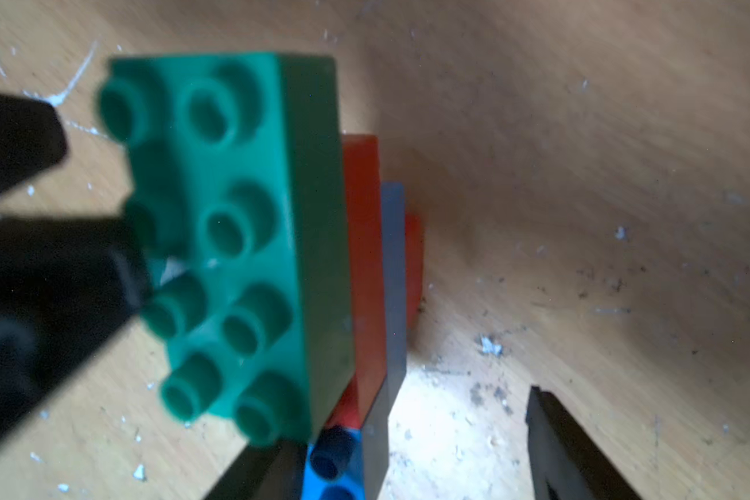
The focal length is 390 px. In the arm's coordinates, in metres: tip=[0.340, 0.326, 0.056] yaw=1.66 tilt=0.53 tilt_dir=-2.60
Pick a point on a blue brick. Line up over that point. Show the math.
Blue brick: at (350, 453)
Going straight down, the gripper lands at: (439, 347)
Gap right in the picture ≈ -0.010 m
Gap up in the picture ≈ -0.003 m
Picture right, in the arm's axes = (cos(yaw), sin(yaw)) = (cos(1.66), sin(1.66)) = (-0.089, 0.996)
Picture up, in the arm's axes = (-sin(yaw), cos(yaw)) = (-0.996, -0.089)
Move = gap right · picture right + gap up · picture up = -0.010 · (-0.089, 0.996) + (-0.003) · (-0.996, -0.089) = (0.004, -0.010) m
New position = tip + move = (0.340, 0.326) + (0.004, -0.010) = (0.344, 0.316) m
Length of the move = √(0.004² + (-0.010)²) = 0.011 m
Lined up before moving (within 0.02 m)? 0.011 < 0.02, so yes
